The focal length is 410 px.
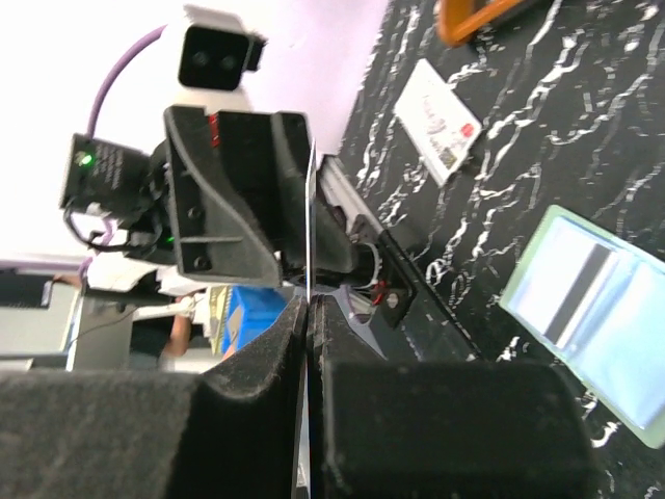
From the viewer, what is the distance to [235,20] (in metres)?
0.252

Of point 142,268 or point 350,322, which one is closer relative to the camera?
point 142,268

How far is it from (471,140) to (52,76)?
586mm

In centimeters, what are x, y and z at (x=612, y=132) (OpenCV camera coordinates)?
(21.2, -9.2, 30.7)

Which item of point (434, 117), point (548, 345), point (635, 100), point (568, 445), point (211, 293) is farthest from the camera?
point (211, 293)

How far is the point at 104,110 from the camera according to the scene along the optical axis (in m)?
0.637

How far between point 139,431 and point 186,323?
5.430 ft

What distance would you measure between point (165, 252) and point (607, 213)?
357 mm

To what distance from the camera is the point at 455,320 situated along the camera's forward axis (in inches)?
17.48

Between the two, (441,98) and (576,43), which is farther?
(441,98)

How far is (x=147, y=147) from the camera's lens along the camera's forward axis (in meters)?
0.682

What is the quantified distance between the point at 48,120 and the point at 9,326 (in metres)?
0.924

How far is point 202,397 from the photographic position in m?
0.035

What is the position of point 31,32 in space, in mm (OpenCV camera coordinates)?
(-407, -297, 546)

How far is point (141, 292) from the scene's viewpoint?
569 mm

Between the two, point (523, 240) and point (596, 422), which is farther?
point (523, 240)

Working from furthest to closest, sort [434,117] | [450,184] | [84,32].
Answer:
[84,32], [434,117], [450,184]

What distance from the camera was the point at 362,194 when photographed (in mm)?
667

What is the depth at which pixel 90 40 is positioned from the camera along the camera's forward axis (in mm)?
569

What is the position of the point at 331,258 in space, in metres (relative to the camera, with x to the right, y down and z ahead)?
(-0.001, 0.003, 0.235)

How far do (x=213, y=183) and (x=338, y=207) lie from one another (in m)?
0.519

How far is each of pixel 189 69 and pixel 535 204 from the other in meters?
0.300

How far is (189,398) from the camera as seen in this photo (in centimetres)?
3.3
